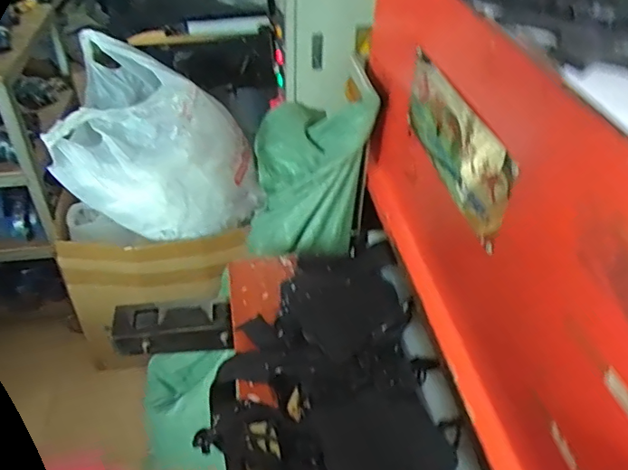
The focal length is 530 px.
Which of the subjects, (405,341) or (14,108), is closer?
(405,341)

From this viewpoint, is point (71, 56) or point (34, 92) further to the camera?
point (71, 56)

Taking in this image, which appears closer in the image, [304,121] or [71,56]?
[304,121]

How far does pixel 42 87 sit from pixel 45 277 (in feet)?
1.832

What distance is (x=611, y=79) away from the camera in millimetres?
407

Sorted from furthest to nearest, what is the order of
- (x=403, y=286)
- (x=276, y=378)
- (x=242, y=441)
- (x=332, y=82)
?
(x=332, y=82) > (x=403, y=286) > (x=276, y=378) > (x=242, y=441)

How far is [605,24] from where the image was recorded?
0.481m

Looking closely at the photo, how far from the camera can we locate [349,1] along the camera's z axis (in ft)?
3.712

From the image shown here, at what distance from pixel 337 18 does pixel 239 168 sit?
50.0 cm

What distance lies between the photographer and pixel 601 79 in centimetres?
40.8

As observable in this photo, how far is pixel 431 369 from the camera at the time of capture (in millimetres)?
660

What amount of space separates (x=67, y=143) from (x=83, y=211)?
26.8 cm

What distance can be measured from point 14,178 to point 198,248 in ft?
1.561

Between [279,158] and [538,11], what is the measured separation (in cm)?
52.4

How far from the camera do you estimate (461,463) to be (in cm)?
57.3

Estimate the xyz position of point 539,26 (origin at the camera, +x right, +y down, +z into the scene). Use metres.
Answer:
(0.206, -0.190, 0.484)

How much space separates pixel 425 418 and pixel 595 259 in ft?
1.090

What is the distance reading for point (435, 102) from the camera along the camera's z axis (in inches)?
30.85

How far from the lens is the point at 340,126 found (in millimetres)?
827

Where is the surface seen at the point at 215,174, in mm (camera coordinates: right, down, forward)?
(-267, -164, 1441)

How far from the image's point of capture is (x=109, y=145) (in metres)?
1.261

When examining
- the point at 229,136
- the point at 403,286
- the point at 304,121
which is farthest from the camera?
the point at 229,136

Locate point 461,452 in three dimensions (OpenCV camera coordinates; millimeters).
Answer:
(161, 238, 580)
